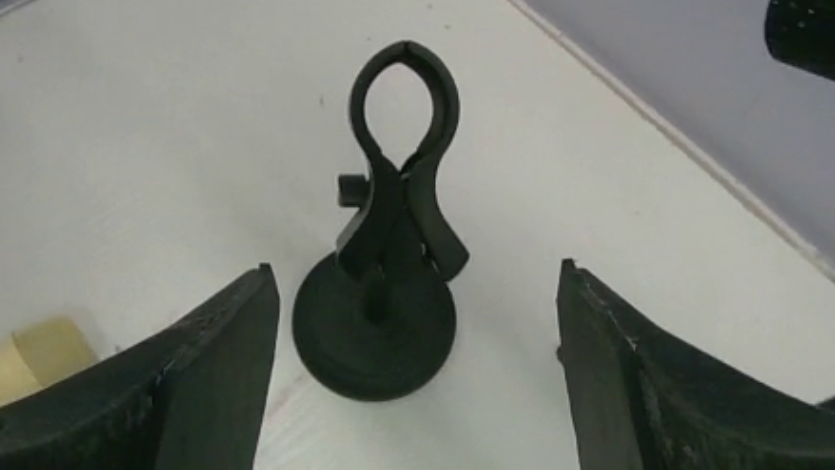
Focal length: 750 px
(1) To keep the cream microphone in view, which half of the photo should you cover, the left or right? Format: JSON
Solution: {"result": "right"}
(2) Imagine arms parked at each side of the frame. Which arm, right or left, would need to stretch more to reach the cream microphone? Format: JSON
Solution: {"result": "right"}
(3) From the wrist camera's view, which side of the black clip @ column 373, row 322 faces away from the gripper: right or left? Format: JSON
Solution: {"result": "left"}
